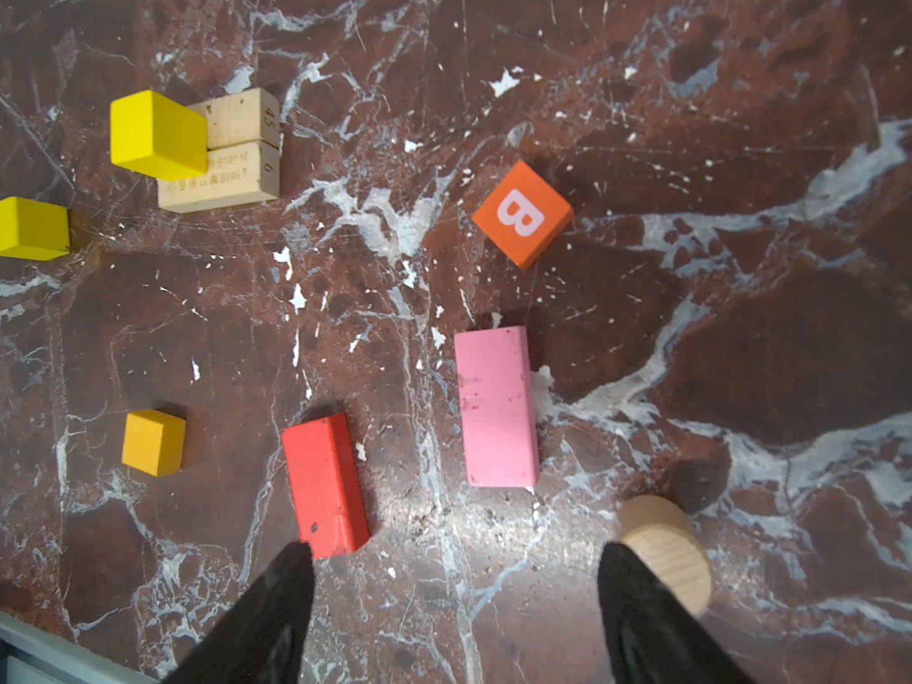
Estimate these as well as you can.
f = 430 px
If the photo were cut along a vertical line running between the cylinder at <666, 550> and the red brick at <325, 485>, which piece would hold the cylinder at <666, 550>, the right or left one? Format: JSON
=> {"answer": "right"}
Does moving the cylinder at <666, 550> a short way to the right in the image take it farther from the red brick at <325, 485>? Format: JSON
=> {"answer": "yes"}
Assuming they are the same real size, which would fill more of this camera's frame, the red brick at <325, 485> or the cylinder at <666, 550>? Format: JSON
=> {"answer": "the cylinder"}
